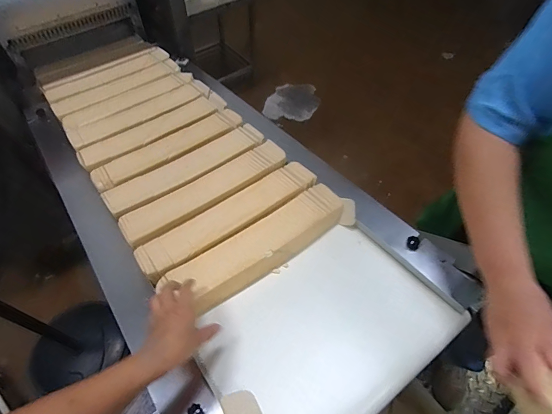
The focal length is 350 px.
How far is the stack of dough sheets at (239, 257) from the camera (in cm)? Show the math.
Edges: (158, 287), (327, 186)
Physical span: about 37.8 cm
Span in the image = sqrt((327 - 158)^2 + (287 - 186)^2) = 197 px
Distance = focal length * physical span / span in the image = 350 * 37.8 / 197 = 67.2 cm
